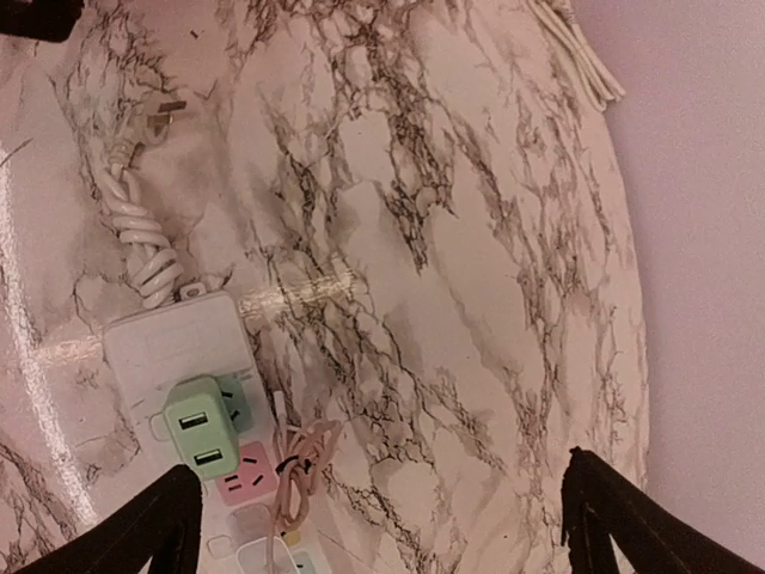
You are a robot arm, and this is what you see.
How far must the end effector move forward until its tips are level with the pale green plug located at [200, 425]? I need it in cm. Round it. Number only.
6
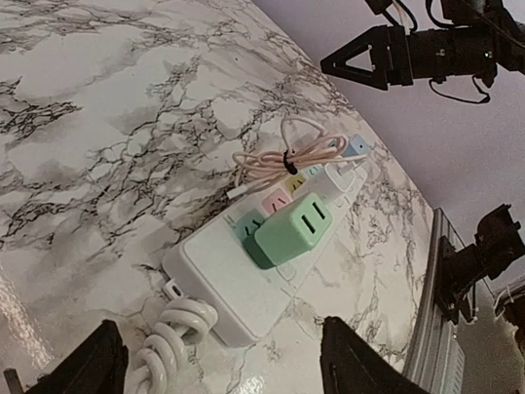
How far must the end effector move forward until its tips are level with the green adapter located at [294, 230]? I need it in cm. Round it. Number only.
9
